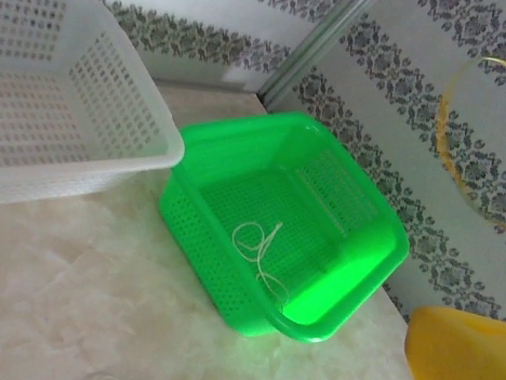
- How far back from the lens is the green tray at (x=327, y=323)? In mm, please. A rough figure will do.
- That's 418 millimetres.
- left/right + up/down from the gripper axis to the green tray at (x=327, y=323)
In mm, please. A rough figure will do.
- Aligning the claw with the green tray at (x=327, y=323) in the gripper frame takes 132 millimetres to the right and 247 millimetres down.
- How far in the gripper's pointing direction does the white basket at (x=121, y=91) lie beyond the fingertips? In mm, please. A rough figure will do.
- About 415 millimetres, forward only.
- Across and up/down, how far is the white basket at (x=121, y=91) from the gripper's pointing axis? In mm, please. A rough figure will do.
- You'd move 84 millimetres to the left and 63 millimetres down.
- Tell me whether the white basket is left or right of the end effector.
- Should be left.
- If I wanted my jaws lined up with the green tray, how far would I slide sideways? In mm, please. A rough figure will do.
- Just about 132 millimetres to the right.
